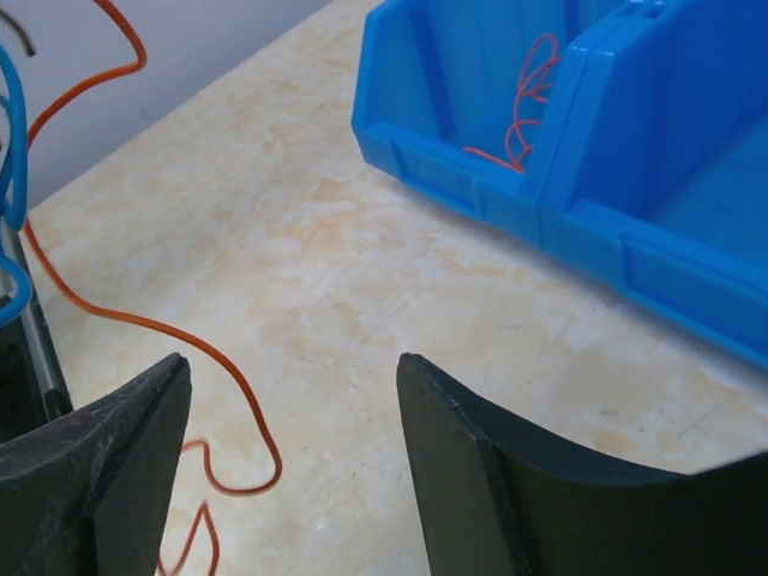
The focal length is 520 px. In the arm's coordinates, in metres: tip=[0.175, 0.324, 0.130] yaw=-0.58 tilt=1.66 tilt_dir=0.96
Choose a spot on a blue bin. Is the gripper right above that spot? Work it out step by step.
Blue bin: at (665, 192)
Where the gripper would land: (397, 521)
Offset right in the image ≈ 0.168 m
Offset up in the image ≈ 0.140 m
Image right, in the arm's axes = (cos(yaw), sin(yaw)) = (cos(-0.58), sin(-0.58)) = (0.836, -0.548)
Image up, in the arm's axes = (-sin(yaw), cos(yaw)) = (0.548, 0.836)
Move = offset right × image right + offset up × image up = 0.168 × (0.836, -0.548) + 0.140 × (0.548, 0.836) = (0.217, 0.025) m
New position = tip + move = (0.175, 0.324) + (0.217, 0.025) = (0.392, 0.349) m
Distance to move = √(0.217² + 0.025²) = 0.218 m
Lined up (within 0.02 m)? 0.218 ≥ 0.02, so no
